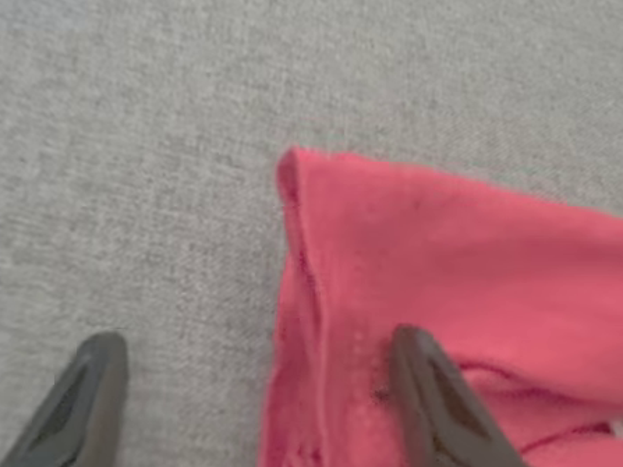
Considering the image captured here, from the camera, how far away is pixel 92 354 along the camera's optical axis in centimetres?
9.2

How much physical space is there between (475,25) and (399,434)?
0.405 ft

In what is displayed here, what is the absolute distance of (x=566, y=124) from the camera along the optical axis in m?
0.178

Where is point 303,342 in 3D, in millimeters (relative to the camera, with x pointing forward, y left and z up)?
(108, 1, -18)

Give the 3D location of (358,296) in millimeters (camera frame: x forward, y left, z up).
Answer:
(113, -8, -11)

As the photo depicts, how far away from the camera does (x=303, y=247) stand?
0.109 m

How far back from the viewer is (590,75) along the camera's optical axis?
19.6cm

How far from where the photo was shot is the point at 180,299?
0.359 feet

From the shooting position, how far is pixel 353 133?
145 mm

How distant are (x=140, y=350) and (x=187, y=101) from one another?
5.3cm

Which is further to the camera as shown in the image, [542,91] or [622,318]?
[542,91]

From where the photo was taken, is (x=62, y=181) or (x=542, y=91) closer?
(x=62, y=181)

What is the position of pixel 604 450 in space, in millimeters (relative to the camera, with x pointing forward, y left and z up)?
(116, -49, -37)

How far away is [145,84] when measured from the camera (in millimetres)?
130

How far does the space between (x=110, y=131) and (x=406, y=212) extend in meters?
0.054

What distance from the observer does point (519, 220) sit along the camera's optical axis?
12.7 centimetres

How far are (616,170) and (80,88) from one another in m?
0.129

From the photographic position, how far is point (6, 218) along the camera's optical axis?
0.342 ft

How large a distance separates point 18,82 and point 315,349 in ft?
0.230
